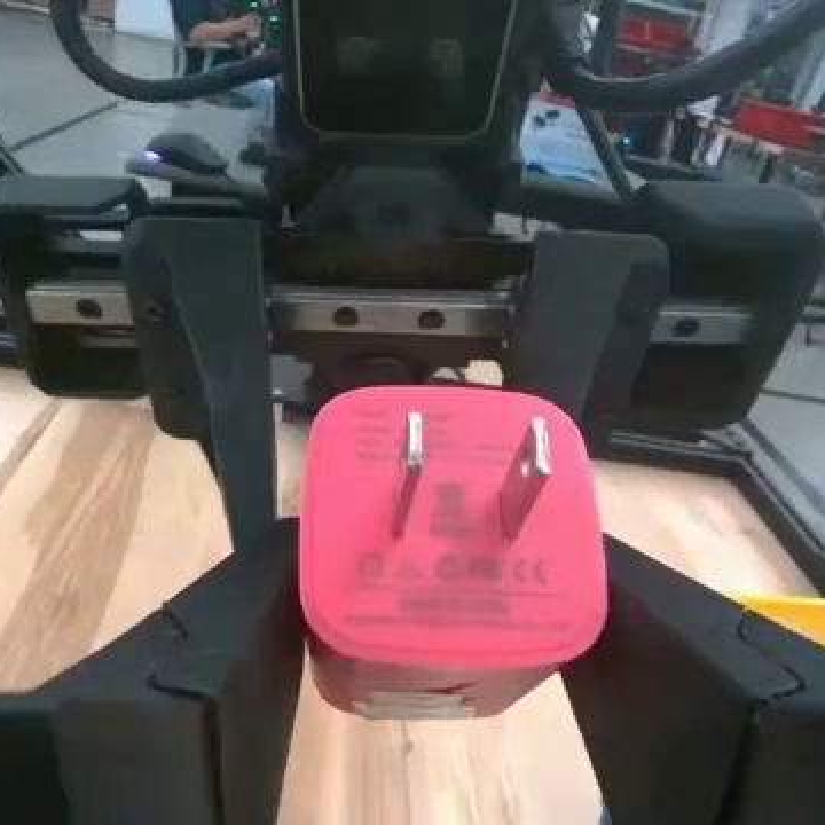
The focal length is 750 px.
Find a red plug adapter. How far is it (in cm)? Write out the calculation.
Location: (454, 592)
Opposite edges: (299, 552), (601, 552)
Size in pixels = 601 - 299 = 302 px
True size ~ 3.3 cm
Depth = focal length * true size / size in pixels = 750 * 3.3 / 302 = 8.2 cm
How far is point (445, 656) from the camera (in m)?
0.077
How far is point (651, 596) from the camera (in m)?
0.079
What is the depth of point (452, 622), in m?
0.078
